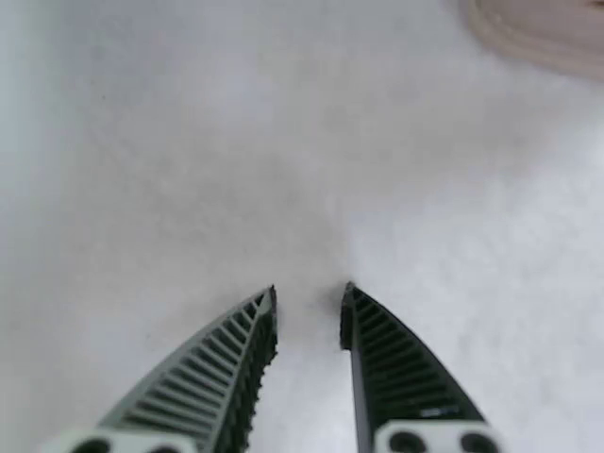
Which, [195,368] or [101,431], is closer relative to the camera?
[101,431]

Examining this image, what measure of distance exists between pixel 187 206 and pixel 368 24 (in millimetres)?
73

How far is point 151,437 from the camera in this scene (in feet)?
0.234

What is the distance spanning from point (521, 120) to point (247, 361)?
9.4 cm

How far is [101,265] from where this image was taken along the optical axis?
0.137m

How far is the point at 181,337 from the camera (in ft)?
0.451

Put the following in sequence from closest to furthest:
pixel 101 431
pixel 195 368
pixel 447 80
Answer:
pixel 101 431 < pixel 195 368 < pixel 447 80

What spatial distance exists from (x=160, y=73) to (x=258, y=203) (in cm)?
4.7

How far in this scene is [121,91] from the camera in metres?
0.127

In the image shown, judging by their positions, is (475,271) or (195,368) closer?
(195,368)

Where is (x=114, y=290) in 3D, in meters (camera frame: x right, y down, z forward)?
(-0.060, 0.020, 0.138)

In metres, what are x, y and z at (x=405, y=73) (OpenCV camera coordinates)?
(0.028, -0.042, 0.116)

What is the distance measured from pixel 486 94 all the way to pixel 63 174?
12.6 centimetres

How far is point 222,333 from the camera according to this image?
4.06 inches

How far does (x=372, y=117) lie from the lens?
0.119 metres

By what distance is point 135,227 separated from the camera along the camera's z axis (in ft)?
0.438

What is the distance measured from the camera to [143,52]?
0.124 m

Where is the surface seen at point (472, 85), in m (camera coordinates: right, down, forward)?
(0.045, -0.038, 0.114)

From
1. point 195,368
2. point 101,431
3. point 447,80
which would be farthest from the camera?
point 447,80

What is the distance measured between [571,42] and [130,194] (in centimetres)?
12.7

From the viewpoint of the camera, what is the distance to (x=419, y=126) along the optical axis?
118 millimetres

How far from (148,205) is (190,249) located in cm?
1.9
